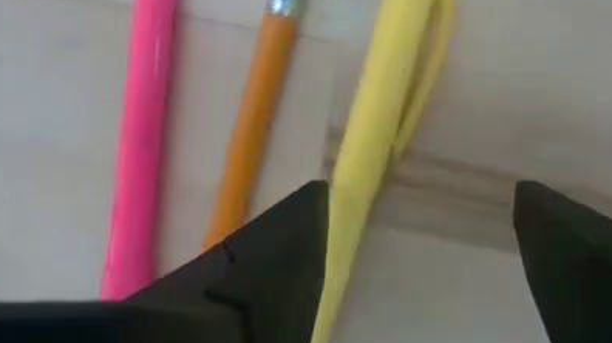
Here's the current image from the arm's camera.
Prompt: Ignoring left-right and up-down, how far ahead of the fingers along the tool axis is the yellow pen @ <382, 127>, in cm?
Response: 1.8 centimeters forward.

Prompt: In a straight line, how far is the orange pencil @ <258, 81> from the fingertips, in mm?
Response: 51 millimeters, roughly.

